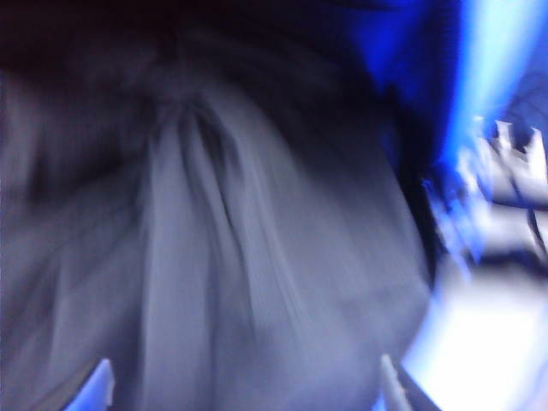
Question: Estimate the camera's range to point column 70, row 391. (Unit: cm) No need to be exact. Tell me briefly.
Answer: About 8 cm.

